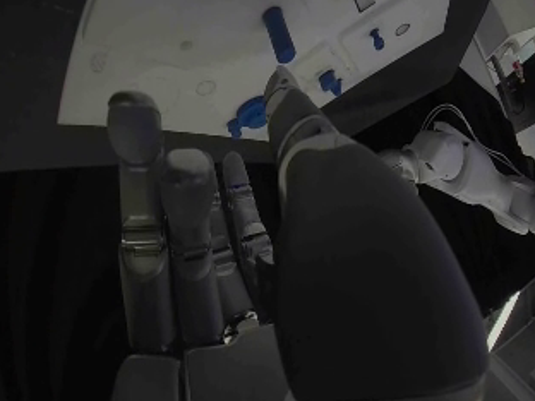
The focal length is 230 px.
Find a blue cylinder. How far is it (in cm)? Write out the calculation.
Position in the image: (273, 17)
Endpoints: (270, 9), (289, 63)
Size in the image = √((289 − 270)² + (63 − 9)²) = 57 px
Actual size ≈ 3.9 cm
Depth = focal length × actual size / size in the image = 230 × 3.9 / 57 = 15.7 cm
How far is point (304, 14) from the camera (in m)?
0.19
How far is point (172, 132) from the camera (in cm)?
27.2
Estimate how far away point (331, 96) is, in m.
0.40
